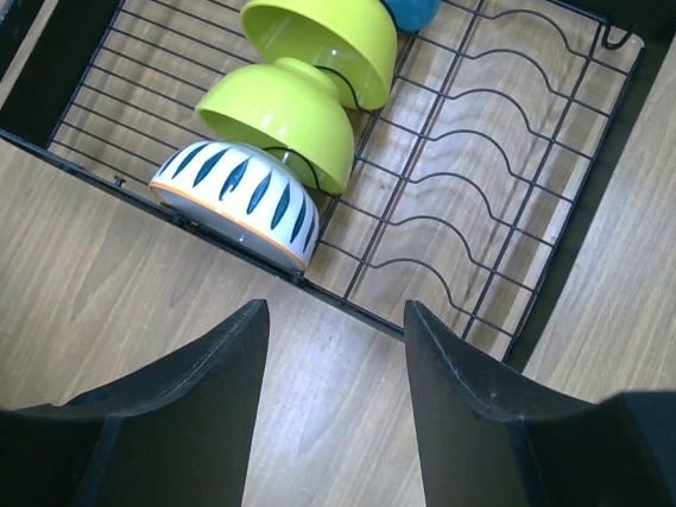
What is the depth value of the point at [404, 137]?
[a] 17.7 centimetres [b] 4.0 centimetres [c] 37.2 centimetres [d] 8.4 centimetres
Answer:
c
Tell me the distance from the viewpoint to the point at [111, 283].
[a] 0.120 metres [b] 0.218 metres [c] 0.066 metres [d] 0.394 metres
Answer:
d
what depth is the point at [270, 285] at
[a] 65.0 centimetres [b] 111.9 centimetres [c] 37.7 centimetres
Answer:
c
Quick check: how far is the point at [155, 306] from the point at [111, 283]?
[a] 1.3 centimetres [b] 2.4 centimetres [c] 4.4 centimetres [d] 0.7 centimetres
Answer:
c
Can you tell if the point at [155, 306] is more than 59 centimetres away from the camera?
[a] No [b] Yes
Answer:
a
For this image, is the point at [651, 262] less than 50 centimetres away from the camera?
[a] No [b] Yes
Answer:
b
